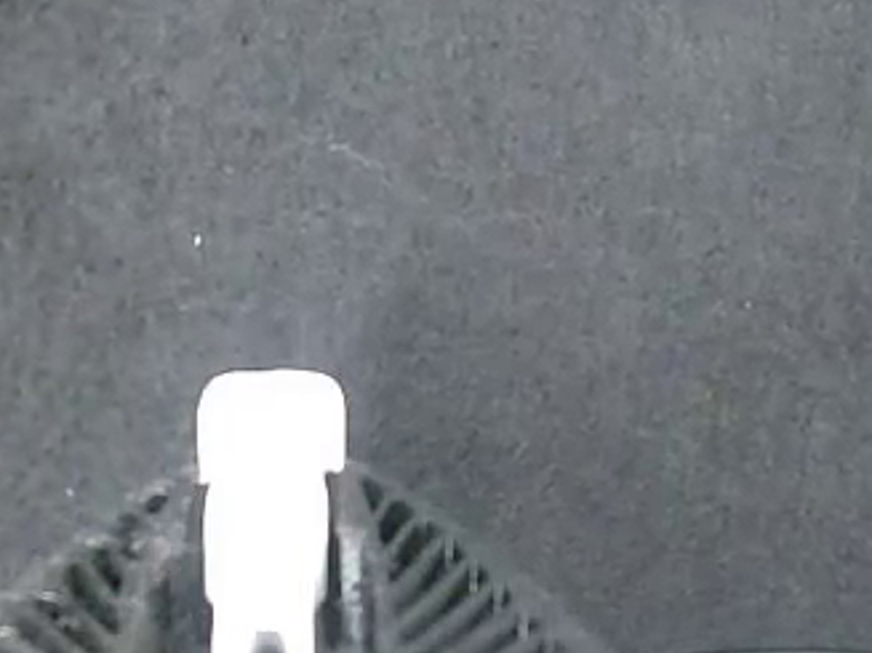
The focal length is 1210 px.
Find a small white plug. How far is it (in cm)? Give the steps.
Position in the image: (268, 462)
Endpoints: (204, 538), (326, 538)
Span in the image = 326 - 204 = 122 px
True span: about 1.3 cm
Distance from the camera = focal length * true span / span in the image = 1210 * 1.3 / 122 = 12.9 cm
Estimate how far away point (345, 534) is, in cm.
12.1
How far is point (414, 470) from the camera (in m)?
0.164
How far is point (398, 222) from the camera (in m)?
0.166
